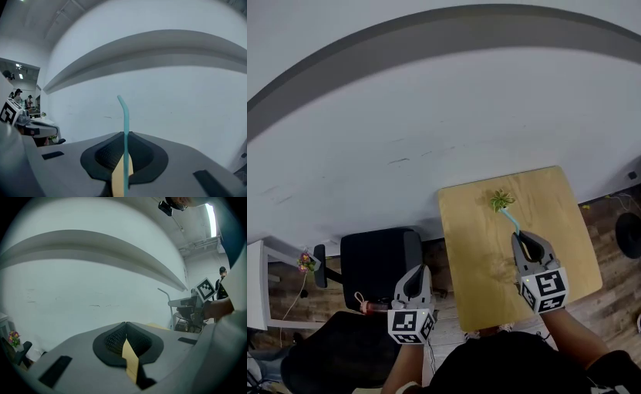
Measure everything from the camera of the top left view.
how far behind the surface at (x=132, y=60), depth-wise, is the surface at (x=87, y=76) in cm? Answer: 19.1 centimeters
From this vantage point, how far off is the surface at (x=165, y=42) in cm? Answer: 34.0 centimeters
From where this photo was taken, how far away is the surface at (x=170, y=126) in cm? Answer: 36.1 centimeters
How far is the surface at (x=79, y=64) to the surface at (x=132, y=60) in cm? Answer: 54.6 centimeters
